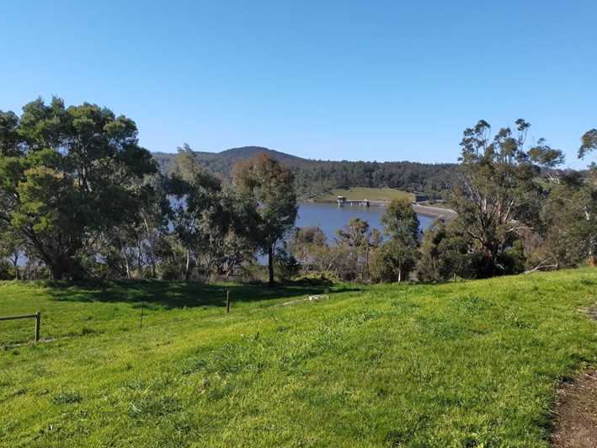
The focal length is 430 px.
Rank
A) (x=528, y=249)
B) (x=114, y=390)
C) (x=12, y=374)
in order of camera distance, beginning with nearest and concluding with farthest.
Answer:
1. (x=114, y=390)
2. (x=12, y=374)
3. (x=528, y=249)

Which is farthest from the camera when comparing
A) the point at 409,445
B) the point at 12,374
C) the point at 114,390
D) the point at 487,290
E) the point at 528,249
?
the point at 528,249

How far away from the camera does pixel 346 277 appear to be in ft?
169

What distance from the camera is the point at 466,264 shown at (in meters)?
35.7

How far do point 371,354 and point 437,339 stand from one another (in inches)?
50.8

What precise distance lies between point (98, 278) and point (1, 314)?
34.3 ft

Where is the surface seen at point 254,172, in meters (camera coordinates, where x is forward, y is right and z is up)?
(37.16, -3.82, 4.49)

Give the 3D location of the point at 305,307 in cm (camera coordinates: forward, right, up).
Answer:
(1333, 20, -261)

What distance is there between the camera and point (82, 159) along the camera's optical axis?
28.1 meters

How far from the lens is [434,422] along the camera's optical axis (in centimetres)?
484

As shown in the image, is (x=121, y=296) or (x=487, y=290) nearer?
(x=487, y=290)

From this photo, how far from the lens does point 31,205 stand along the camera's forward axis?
2398 cm

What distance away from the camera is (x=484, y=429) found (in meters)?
4.68

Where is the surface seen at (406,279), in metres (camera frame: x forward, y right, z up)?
(42.28, 10.55, -5.42)

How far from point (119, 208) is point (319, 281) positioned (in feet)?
52.3

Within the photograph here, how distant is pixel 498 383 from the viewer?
5697 mm

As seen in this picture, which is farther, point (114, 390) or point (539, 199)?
point (539, 199)

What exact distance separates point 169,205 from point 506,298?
29.5m

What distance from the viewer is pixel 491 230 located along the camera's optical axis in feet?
115

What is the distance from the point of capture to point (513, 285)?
12.3m

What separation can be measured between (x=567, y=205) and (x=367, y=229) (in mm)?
25664

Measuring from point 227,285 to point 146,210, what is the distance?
1037 cm

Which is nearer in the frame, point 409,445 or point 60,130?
point 409,445
